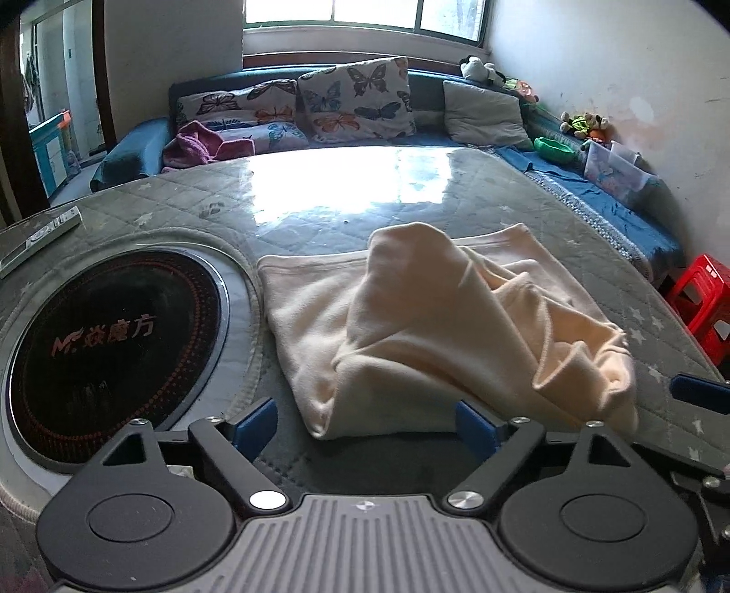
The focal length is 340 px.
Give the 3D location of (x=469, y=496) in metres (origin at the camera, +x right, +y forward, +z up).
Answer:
(0.021, 0.062, -0.036)

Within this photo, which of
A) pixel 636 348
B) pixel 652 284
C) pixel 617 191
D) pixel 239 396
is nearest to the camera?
pixel 239 396

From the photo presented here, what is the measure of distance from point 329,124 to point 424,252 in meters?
1.617

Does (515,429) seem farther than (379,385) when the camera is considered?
No

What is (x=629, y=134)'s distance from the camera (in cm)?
135.6

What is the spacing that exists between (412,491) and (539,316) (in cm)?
12.7

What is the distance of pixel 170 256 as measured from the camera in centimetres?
29.3

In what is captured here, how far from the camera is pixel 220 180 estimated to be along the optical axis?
408 millimetres

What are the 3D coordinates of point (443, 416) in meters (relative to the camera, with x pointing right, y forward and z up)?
(0.044, 0.185, -0.054)

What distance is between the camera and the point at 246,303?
0.259 meters

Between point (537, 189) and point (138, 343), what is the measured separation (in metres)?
0.582

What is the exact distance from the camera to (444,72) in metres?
1.961

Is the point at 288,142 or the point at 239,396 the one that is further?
the point at 288,142

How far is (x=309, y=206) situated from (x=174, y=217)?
0.530 ft

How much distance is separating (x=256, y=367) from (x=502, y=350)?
0.511 ft

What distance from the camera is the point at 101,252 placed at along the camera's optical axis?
0.960ft

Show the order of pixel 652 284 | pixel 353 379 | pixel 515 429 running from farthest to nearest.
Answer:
pixel 652 284 → pixel 353 379 → pixel 515 429

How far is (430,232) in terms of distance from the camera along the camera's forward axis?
21.5 centimetres

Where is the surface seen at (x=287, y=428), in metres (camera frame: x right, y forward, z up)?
(-0.047, 0.188, -0.062)

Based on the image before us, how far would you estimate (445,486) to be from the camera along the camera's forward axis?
0.169 meters

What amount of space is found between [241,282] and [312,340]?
97 millimetres

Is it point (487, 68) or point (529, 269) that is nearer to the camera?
point (529, 269)

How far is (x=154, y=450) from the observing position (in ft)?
0.236
